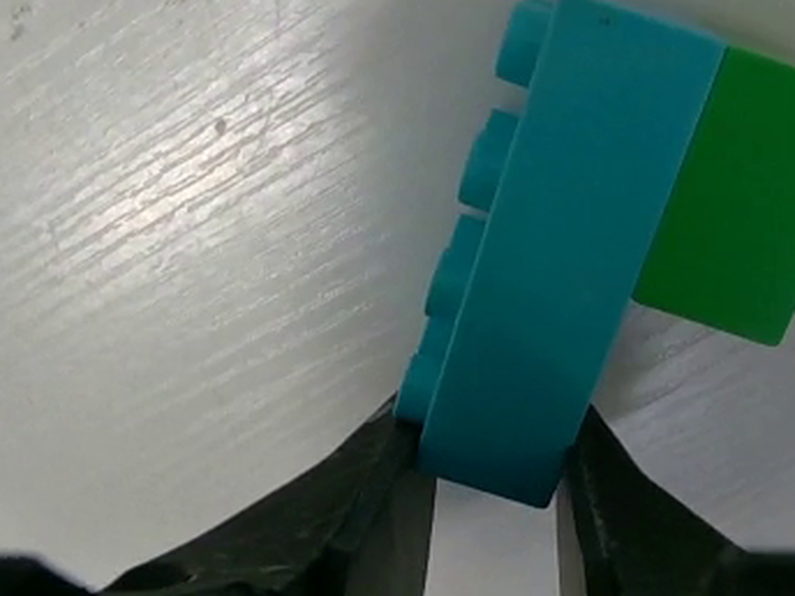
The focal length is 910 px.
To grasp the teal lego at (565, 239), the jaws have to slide right.
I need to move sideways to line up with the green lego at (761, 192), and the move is 35 millimeters to the right.
